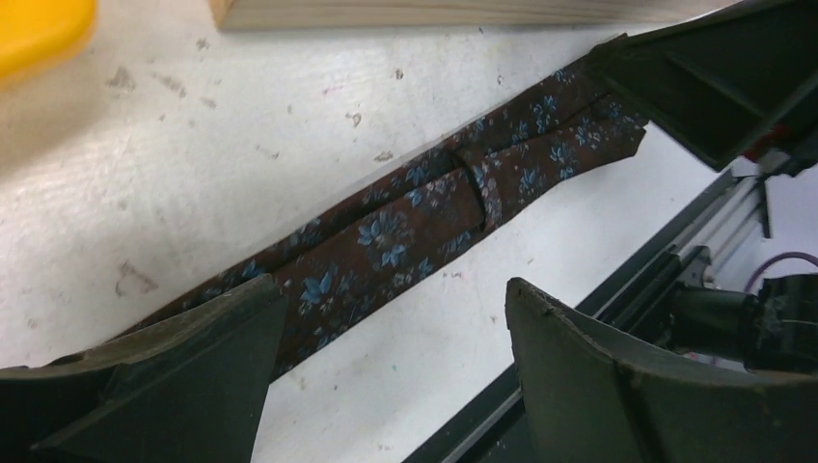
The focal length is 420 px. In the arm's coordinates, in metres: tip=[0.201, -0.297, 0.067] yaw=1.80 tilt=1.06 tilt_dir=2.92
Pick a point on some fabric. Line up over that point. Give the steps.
Fabric: at (359, 255)
Where the gripper would land: (335, 275)
Error right in the image ≈ 0.011 m
Error up in the image ≈ 0.009 m
Image right, in the arm's axes = (cos(yaw), sin(yaw)) = (cos(1.80), sin(1.80)) = (-0.227, 0.974)
Image up, in the arm's axes = (-sin(yaw), cos(yaw)) = (-0.974, -0.227)
Move = error right × image right + error up × image up = 0.011 × (-0.227, 0.974) + 0.009 × (-0.974, -0.227) = (-0.011, 0.009) m
Target = tip + move = (0.201, -0.297) + (-0.011, 0.009) = (0.190, -0.288) m
Distance to move = √((-0.011)² + 0.009²) = 0.014 m
Lined up before the move (within 0.02 m)? 0.014 < 0.02, so yes
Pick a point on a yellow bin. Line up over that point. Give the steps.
Yellow bin: at (46, 26)
Where the gripper would land: (335, 275)
Error right in the image ≈ -0.095 m
Error up in the image ≈ 0.061 m
Image right, in the arm's axes = (cos(yaw), sin(yaw)) = (cos(1.80), sin(1.80)) = (-0.227, 0.974)
Image up, in the arm's axes = (-sin(yaw), cos(yaw)) = (-0.974, -0.227)
Move = error right × image right + error up × image up = -0.095 × (-0.227, 0.974) + 0.061 × (-0.974, -0.227) = (-0.038, -0.106) m
Target = tip + move = (0.201, -0.297) + (-0.038, -0.106) = (0.163, -0.403) m
Distance to move = √((-0.038)² + (-0.106)²) = 0.113 m
Lined up before the move (within 0.02 m)? 0.113 ≥ 0.02, so no
